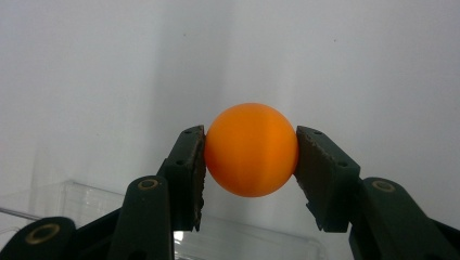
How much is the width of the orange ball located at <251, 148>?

About 1.4in

